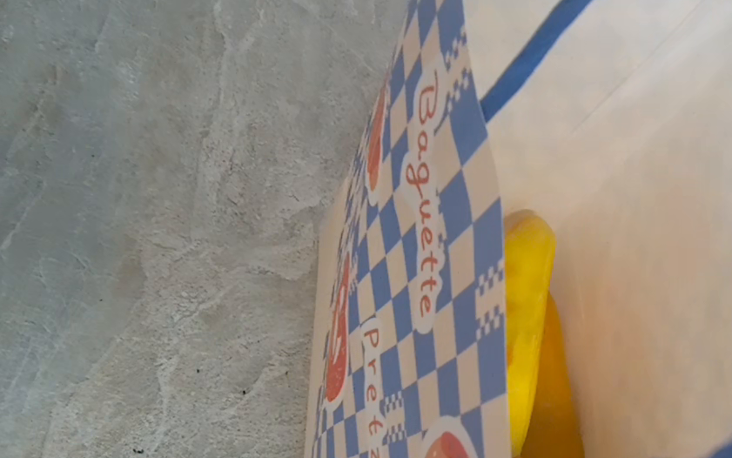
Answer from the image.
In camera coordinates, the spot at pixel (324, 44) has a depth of 457 millimeters.
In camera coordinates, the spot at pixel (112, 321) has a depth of 354 millimeters.
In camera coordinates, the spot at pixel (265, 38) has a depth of 447 millimeters.
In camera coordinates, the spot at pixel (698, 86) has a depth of 228 millimeters.
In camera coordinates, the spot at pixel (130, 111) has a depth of 404 millimeters.
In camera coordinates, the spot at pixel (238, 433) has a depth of 342 millimeters.
